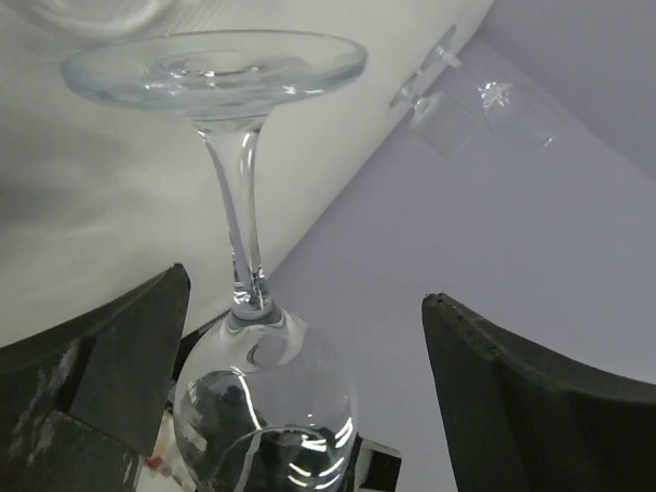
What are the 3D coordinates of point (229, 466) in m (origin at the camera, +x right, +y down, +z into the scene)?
(-0.035, 0.079, 0.151)

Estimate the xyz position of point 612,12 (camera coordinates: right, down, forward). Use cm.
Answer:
(39.4, -32.4, 58.5)

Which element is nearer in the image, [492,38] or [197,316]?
[197,316]

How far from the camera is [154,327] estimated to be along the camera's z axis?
0.114m

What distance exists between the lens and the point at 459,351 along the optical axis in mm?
110

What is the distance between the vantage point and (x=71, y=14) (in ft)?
0.320

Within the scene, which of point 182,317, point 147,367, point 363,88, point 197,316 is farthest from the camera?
point 197,316

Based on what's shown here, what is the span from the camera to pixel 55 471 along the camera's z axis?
72 mm

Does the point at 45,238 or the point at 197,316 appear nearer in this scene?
the point at 45,238

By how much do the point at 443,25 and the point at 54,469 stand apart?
55.8 cm

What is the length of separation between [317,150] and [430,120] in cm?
22.3

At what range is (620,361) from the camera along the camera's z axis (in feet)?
2.846

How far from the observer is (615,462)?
0.055 meters

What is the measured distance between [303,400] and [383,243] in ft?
2.530

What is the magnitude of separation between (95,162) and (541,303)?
3.019 feet

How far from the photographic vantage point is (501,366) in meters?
0.083

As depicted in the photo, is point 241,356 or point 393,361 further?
point 393,361

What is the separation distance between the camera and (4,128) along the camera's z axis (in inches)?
4.11

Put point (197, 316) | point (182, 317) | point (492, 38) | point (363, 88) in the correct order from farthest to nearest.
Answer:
point (492, 38), point (197, 316), point (363, 88), point (182, 317)

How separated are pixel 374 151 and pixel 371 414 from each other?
576 millimetres

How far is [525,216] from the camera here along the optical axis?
88.2 cm

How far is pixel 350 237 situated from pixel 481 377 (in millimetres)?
827

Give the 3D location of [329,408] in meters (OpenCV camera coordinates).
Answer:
(0.000, 0.063, 0.164)
